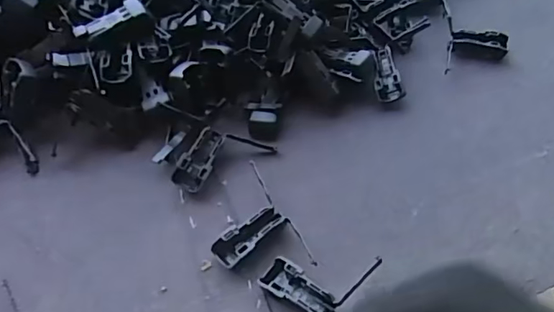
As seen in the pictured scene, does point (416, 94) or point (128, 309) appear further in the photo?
point (416, 94)

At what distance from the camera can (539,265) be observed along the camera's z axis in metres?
0.294

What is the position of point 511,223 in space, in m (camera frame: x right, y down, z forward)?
(0.154, 0.045, 0.311)

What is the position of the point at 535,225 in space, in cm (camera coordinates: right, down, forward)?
(17.0, 4.6, 30.9)

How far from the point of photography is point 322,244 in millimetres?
322

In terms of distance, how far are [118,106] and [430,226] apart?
0.749ft

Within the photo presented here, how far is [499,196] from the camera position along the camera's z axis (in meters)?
0.323

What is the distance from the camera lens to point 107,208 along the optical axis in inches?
13.98

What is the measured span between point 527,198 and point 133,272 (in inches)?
10.17

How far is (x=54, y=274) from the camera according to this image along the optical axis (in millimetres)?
330

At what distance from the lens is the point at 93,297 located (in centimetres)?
31.9

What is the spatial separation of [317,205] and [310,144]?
0.051 m

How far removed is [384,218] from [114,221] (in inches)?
6.91

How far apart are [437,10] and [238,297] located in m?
0.285

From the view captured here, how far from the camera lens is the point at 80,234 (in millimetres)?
345

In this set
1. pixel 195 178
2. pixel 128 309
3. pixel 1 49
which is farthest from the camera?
pixel 1 49

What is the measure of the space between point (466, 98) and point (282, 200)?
163 mm

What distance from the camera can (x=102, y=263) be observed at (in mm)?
331

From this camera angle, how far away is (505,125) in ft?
1.168

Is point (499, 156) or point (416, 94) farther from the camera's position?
point (416, 94)

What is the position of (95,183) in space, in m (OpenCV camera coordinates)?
(-0.120, 0.019, 0.368)

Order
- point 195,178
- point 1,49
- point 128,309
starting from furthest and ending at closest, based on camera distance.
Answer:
1. point 1,49
2. point 195,178
3. point 128,309

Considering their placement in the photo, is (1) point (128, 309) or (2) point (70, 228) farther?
(2) point (70, 228)
